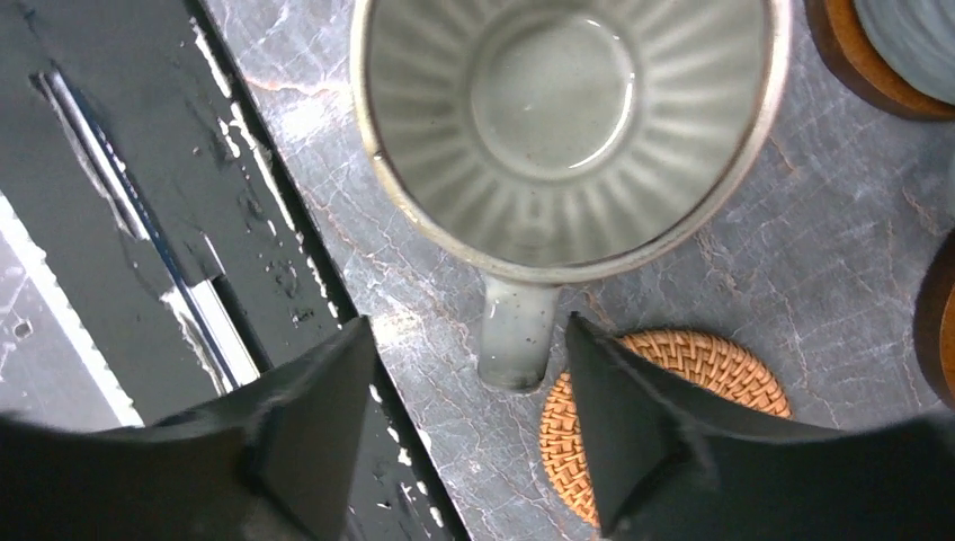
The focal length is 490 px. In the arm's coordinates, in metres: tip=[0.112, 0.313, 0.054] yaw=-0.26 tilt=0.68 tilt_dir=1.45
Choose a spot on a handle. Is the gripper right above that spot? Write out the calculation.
Handle: at (518, 303)
Where the gripper would land: (484, 288)
Offset right in the image ~ 0.015 m
Offset up in the image ~ 0.018 m (measured parallel to the ground, though from here the point appears below the landing spot)
Image right, in the arm's axes = (cos(yaw), sin(yaw)) = (cos(-0.26), sin(-0.26)) = (0.966, -0.257)
Image up, in the arm's axes = (-sin(yaw), cos(yaw)) = (0.257, 0.966)
Move = offset right * image right + offset up * image up = 0.015 * (0.966, -0.257) + 0.018 * (0.257, 0.966) = (0.019, 0.014) m
Goal = tip + move = (0.112, 0.313) + (0.019, 0.014) = (0.131, 0.327) m
Length of the move = sqrt(0.019**2 + 0.014**2) = 0.024 m
Lined up (within 0.02 m)? 0.024 >= 0.02, so no
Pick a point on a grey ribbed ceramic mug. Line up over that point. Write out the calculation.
Grey ribbed ceramic mug: at (565, 117)
Where the gripper would land: (484, 288)
Offset right in the image ~ 0.028 m
Offset up in the image ~ 0.064 m
Image right, in the arm's axes = (cos(yaw), sin(yaw)) = (cos(-0.26), sin(-0.26)) = (0.966, -0.257)
Image up, in the arm's axes = (-sin(yaw), cos(yaw)) = (0.257, 0.966)
Move = offset right * image right + offset up * image up = 0.028 * (0.966, -0.257) + 0.064 * (0.257, 0.966) = (0.043, 0.055) m
Goal = tip + move = (0.112, 0.313) + (0.043, 0.055) = (0.155, 0.368) m
Length of the move = sqrt(0.043**2 + 0.055**2) = 0.070 m
Lined up already (within 0.02 m)? 0.070 >= 0.02, so no
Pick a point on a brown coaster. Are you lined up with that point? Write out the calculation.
Brown coaster: at (854, 61)
Where the gripper would land: (484, 288)
Offset right in the image ~ 0.117 m
Offset up in the image ~ 0.081 m
Image right, in the arm's axes = (cos(yaw), sin(yaw)) = (cos(-0.26), sin(-0.26)) = (0.966, -0.257)
Image up, in the arm's axes = (-sin(yaw), cos(yaw)) = (0.257, 0.966)
Move = offset right * image right + offset up * image up = 0.117 * (0.966, -0.257) + 0.081 * (0.257, 0.966) = (0.134, 0.048) m
Goal = tip + move = (0.112, 0.313) + (0.134, 0.048) = (0.246, 0.361) m
Length of the move = sqrt(0.134**2 + 0.048**2) = 0.142 m
Lined up (within 0.02 m)? 0.142 >= 0.02, so no
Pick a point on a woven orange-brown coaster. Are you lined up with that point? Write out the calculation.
Woven orange-brown coaster: at (697, 355)
Where the gripper would land: (484, 288)
Offset right in the image ~ 0.083 m
Offset up in the image ~ -0.023 m
Image right, in the arm's axes = (cos(yaw), sin(yaw)) = (cos(-0.26), sin(-0.26)) = (0.966, -0.257)
Image up, in the arm's axes = (-sin(yaw), cos(yaw)) = (0.257, 0.966)
Move = offset right * image right + offset up * image up = 0.083 * (0.966, -0.257) + (-0.023) * (0.257, 0.966) = (0.074, -0.044) m
Goal = tip + move = (0.112, 0.313) + (0.074, -0.044) = (0.186, 0.269) m
Length of the move = sqrt(0.074**2 + (-0.044)**2) = 0.086 m
Lined up (within 0.02 m)? 0.086 >= 0.02, so no
